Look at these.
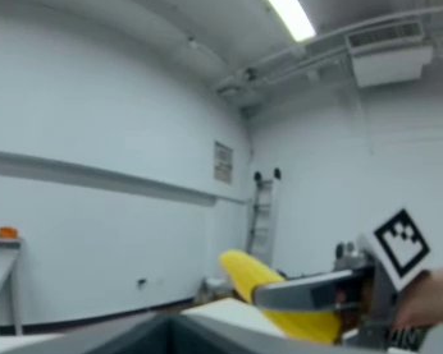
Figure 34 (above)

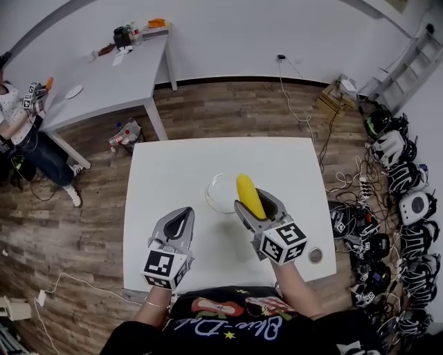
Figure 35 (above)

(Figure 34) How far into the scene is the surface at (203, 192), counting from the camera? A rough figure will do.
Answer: 2.4 m
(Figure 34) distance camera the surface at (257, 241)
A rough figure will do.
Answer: 2.9 m
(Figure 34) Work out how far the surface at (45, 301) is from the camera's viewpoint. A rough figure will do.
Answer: 0.9 m
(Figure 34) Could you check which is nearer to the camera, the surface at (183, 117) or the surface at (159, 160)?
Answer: the surface at (159, 160)
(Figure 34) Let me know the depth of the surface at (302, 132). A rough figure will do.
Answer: 3.0 m
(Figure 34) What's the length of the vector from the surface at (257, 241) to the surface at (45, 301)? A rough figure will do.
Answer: 2.8 m
